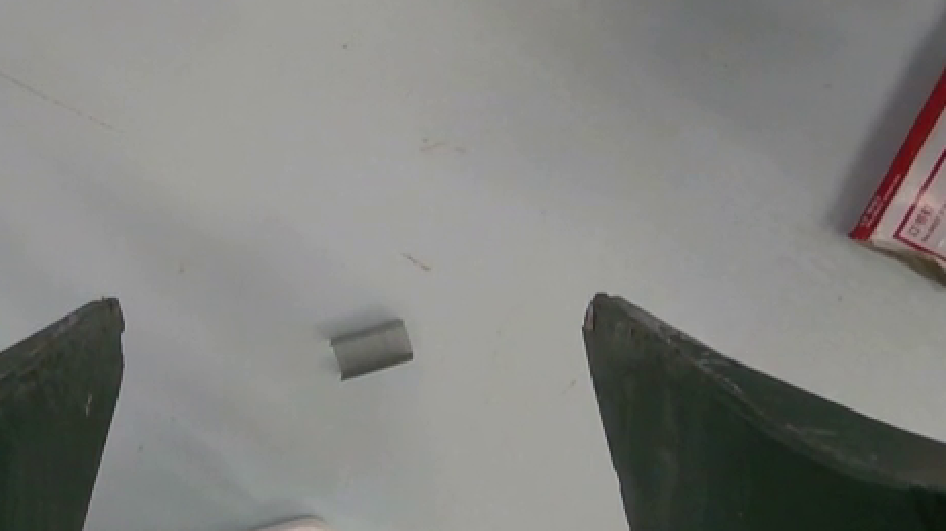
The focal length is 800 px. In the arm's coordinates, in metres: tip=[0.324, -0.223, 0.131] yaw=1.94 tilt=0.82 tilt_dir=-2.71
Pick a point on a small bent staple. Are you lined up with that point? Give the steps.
Small bent staple: pixel (379, 348)
Going straight down, the gripper lands at: (378, 226)
Gap right in the image ≈ 0.000 m
Gap up in the image ≈ -0.042 m
Image right, in the arm's axes = (cos(yaw), sin(yaw)) = (cos(1.94), sin(1.94)) = (-0.361, 0.933)
Image up, in the arm's axes = (-sin(yaw), cos(yaw)) = (-0.933, -0.361)
Move = gap right × image right + gap up × image up = 0.000 × (-0.361, 0.933) + (-0.042) × (-0.933, -0.361) = (0.039, 0.015) m
Target = tip + move = (0.324, -0.223) + (0.039, 0.015) = (0.363, -0.208) m
Distance to move = √(0.039² + 0.015²) = 0.042 m
Lined up (within 0.02 m)? 0.042 ≥ 0.02, so no
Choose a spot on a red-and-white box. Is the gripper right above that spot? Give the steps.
Red-and-white box: pixel (936, 211)
Going straight down, the gripper lands at: (378, 226)
Gap right in the image ≈ 0.174 m
Gap up in the image ≈ 0.004 m
Image right, in the arm's axes = (cos(yaw), sin(yaw)) = (cos(1.94), sin(1.94)) = (-0.361, 0.933)
Image up, in the arm's axes = (-sin(yaw), cos(yaw)) = (-0.933, -0.361)
Move = gap right × image right + gap up × image up = 0.174 × (-0.361, 0.933) + 0.004 × (-0.933, -0.361) = (-0.067, 0.161) m
Target = tip + move = (0.324, -0.223) + (-0.067, 0.161) = (0.257, -0.062) m
Distance to move = √((-0.067)² + 0.161²) = 0.174 m
Lined up (within 0.02 m)? 0.174 ≥ 0.02, so no
